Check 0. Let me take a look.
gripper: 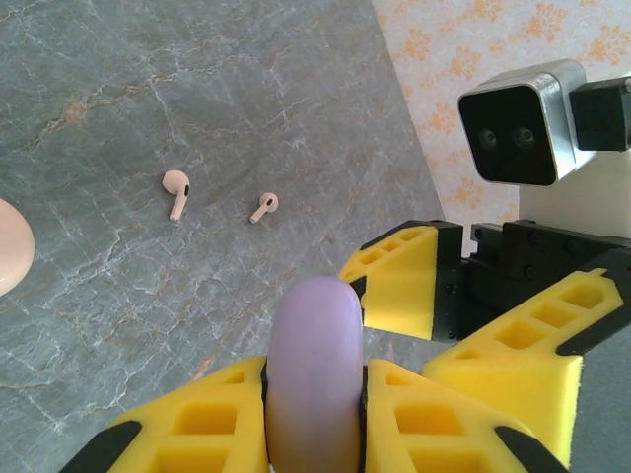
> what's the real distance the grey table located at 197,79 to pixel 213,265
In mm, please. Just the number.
147
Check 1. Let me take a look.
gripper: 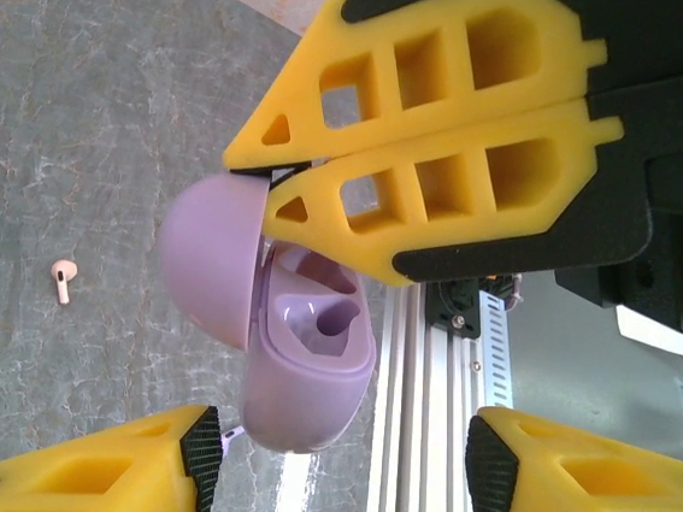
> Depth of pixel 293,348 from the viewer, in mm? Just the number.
75
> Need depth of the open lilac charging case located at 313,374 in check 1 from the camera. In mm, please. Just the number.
73
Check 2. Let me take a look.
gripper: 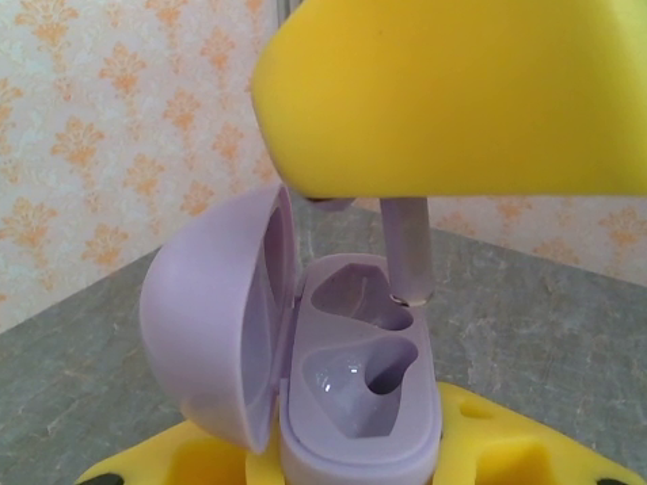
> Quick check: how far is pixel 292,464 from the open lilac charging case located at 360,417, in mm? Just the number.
13
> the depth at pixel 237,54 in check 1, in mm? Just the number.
554
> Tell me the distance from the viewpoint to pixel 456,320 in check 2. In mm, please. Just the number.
542
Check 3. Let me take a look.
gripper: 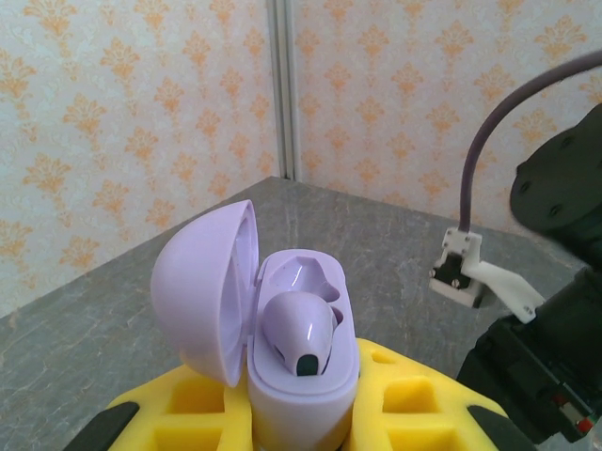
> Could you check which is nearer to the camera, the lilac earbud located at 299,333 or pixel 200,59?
lilac earbud located at 299,333
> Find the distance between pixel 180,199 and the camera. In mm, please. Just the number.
675
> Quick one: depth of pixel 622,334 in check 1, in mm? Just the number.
683
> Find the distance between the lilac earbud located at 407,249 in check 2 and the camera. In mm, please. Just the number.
69
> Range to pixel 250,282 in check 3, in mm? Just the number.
87
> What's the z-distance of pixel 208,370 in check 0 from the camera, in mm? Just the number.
246
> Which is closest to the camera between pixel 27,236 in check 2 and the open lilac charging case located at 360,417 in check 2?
open lilac charging case located at 360,417 in check 2
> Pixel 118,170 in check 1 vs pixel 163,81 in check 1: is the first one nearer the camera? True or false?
true
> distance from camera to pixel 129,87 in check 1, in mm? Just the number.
456
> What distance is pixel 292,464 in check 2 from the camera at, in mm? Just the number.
62
